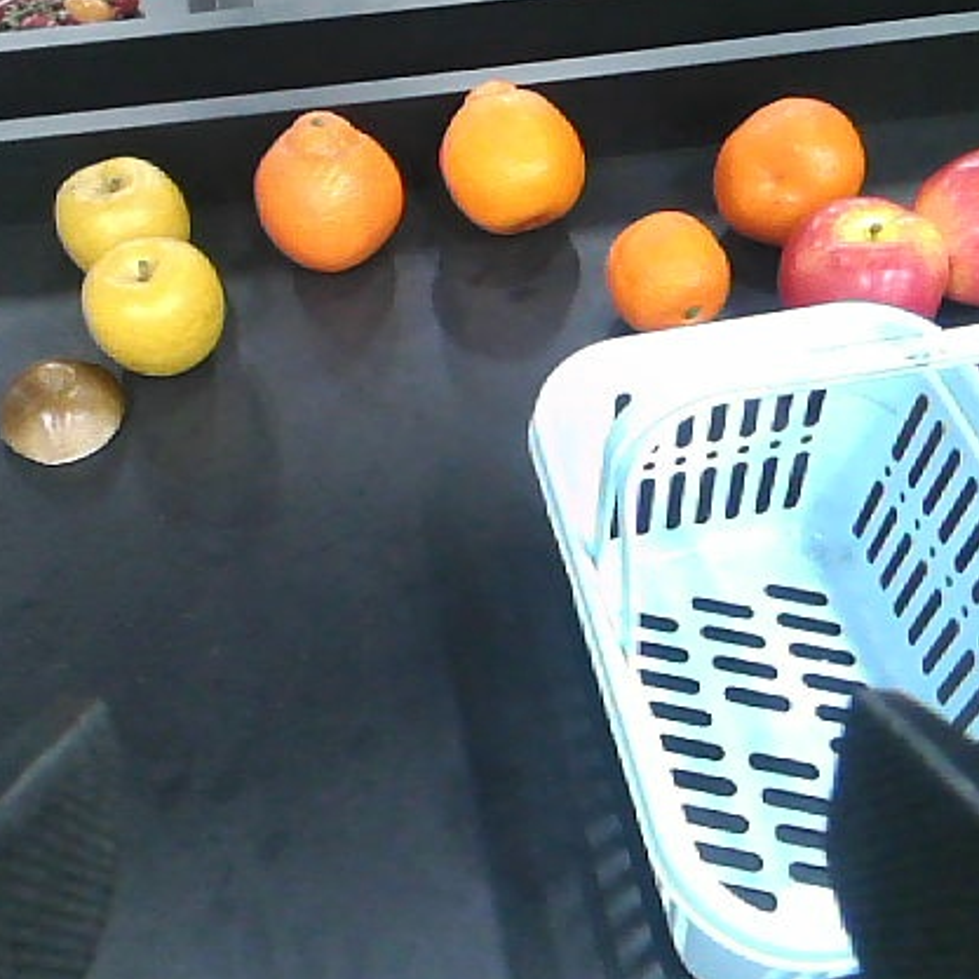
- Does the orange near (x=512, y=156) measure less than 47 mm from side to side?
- No
